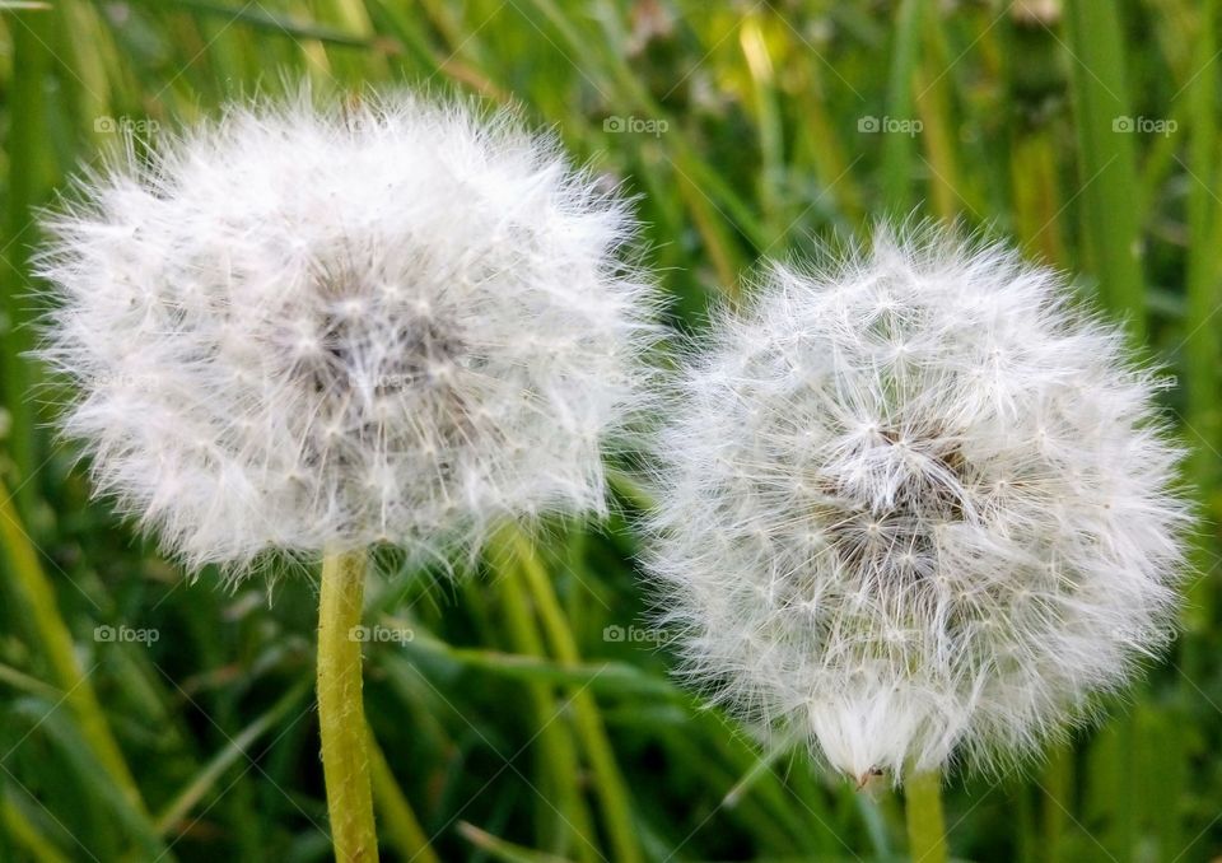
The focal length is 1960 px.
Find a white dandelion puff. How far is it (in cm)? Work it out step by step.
Position in the image: (346, 329)
Edges: (46, 344), (647, 313)
Apparent size = sqrt((647 - 46)**2 + (344 - 313)**2) = 602 px
Real size ~ 4.6 cm
Distance = focal length * real size / apparent size = 1960 * 4.6 / 602 = 15.0 cm
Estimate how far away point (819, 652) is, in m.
0.154
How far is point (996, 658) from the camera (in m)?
0.153
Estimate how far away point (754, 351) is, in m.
0.162
